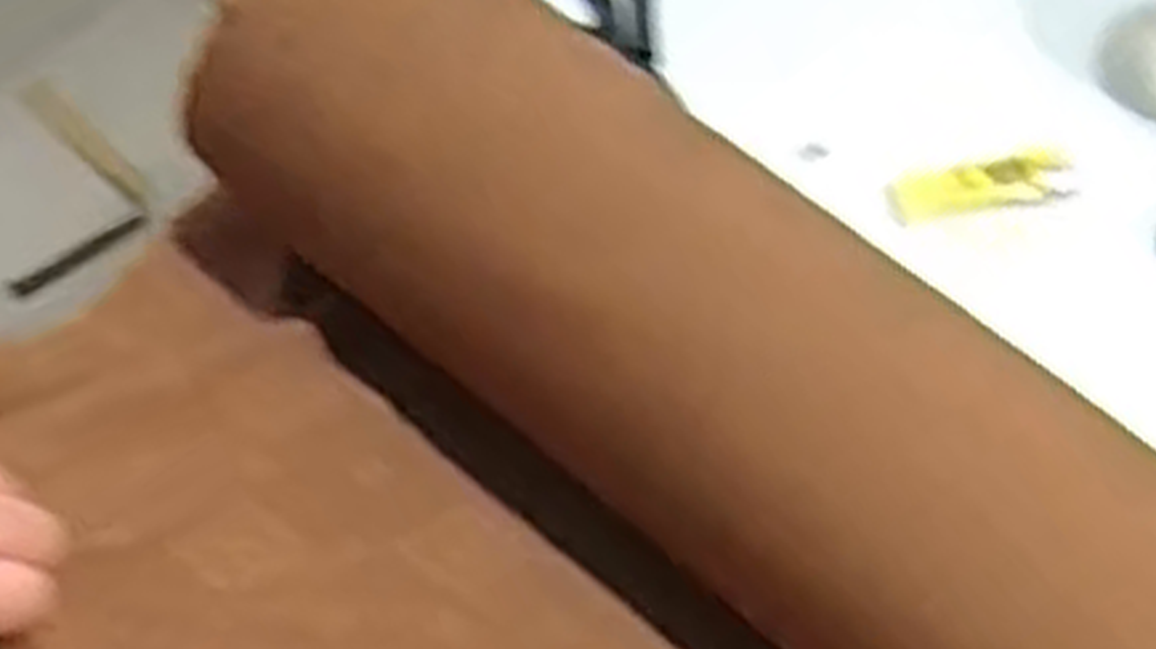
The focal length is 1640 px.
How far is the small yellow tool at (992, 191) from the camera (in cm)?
68.4
